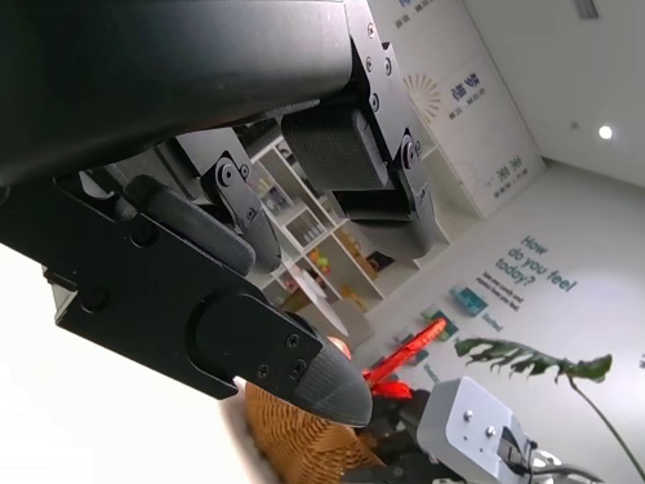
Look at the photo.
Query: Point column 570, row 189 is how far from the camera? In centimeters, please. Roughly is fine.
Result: Point column 570, row 189 sits about 379 cm away.
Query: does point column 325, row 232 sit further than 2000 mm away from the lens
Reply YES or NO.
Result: YES
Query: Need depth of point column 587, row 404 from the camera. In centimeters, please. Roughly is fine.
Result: Somewhere near 265 cm.
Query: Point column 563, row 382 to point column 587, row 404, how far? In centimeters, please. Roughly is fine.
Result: roughly 18 cm
